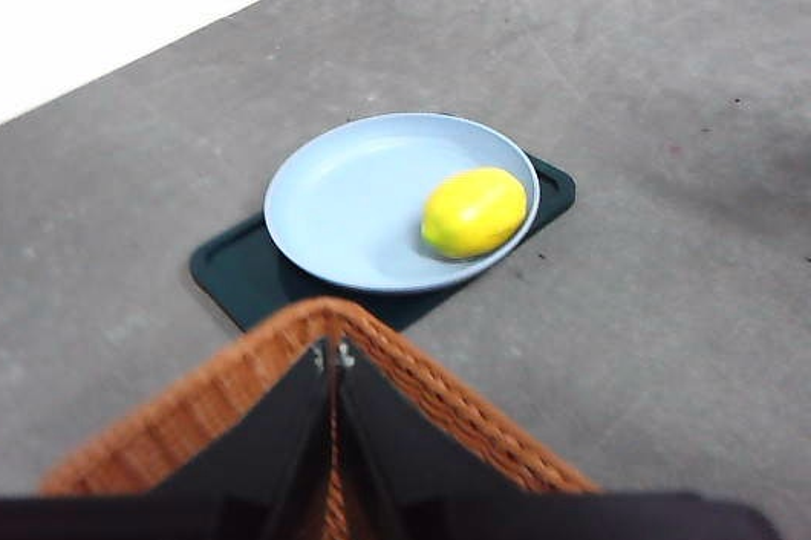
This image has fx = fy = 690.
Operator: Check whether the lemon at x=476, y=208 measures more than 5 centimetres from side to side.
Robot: yep
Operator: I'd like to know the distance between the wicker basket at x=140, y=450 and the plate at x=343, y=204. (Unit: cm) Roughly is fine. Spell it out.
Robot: twenty-six centimetres
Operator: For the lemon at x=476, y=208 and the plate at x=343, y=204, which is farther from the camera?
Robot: the plate
